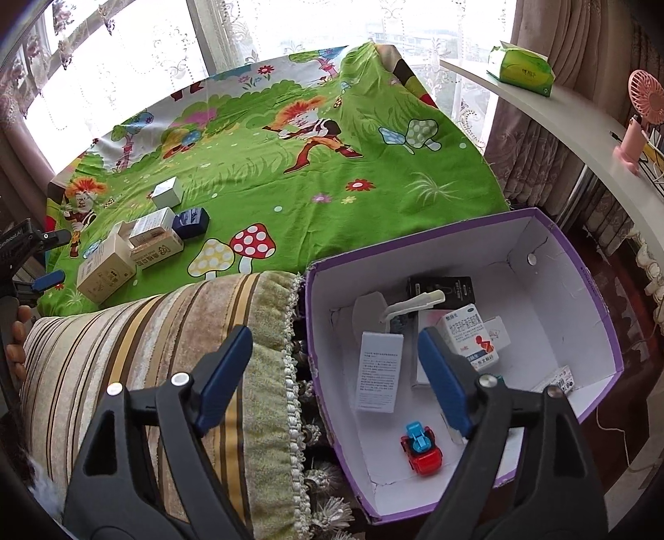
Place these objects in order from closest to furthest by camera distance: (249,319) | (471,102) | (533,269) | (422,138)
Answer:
(249,319) < (533,269) < (422,138) < (471,102)

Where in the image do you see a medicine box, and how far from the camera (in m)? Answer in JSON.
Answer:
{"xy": [473, 332], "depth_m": 0.218}

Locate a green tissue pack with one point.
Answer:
[523, 67]

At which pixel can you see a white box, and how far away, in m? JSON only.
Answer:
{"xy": [380, 370], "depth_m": 0.234}

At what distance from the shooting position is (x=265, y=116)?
0.491 meters

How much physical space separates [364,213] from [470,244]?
0.445 feet

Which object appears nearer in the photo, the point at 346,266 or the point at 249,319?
the point at 249,319

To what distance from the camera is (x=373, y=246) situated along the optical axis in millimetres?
244

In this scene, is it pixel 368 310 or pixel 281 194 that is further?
pixel 281 194

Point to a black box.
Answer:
[444, 285]

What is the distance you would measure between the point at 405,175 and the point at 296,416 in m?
0.286

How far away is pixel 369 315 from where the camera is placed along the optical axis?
296 mm

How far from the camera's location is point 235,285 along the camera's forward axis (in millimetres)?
196

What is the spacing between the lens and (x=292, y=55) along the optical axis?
0.527 meters

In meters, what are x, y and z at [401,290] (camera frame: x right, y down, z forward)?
(0.084, 0.042, 0.319)

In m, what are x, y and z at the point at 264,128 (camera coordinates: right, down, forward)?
(-0.149, -0.271, 0.471)

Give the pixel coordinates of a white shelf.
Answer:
[581,137]

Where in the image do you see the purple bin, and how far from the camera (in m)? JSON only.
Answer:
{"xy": [540, 258], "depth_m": 0.267}

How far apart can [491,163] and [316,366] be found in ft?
3.300

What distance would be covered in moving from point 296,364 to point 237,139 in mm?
468

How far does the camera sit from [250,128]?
482 millimetres

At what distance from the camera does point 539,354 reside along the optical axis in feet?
0.804

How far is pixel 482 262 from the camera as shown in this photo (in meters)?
0.323
